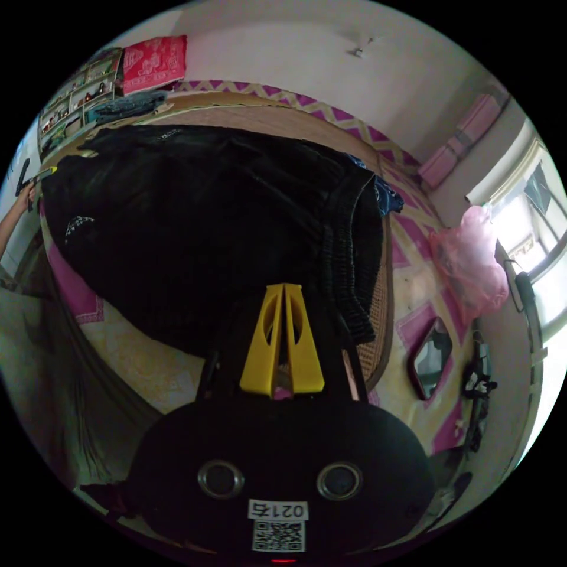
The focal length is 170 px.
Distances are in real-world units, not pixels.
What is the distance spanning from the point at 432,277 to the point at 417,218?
37.8 cm

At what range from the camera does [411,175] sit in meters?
1.293

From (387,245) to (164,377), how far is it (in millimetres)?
514

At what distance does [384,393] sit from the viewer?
0.713ft

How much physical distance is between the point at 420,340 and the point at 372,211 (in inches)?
12.06

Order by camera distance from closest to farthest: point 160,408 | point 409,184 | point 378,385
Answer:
1. point 160,408
2. point 378,385
3. point 409,184

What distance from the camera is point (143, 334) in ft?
0.521

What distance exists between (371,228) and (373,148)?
1.816m

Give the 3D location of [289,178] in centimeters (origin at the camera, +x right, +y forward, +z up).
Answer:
(0.8, 28.4, 21.3)

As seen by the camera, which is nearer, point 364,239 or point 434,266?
point 364,239

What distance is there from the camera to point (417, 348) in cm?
28.1

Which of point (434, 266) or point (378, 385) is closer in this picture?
point (378, 385)

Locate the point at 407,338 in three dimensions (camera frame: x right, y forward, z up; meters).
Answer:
(0.253, 0.281, -0.104)

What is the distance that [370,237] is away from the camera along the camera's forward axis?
11.41 inches

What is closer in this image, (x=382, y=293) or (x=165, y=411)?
(x=165, y=411)

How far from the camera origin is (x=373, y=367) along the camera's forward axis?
0.224 m

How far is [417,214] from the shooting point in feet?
2.108

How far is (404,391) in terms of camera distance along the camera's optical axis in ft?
0.752

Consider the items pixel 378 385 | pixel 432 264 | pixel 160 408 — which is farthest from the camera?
pixel 432 264

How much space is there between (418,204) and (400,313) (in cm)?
93.4

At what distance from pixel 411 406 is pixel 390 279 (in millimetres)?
271

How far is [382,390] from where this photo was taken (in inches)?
8.63

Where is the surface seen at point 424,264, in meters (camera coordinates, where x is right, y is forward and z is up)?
(0.466, 0.438, 0.079)
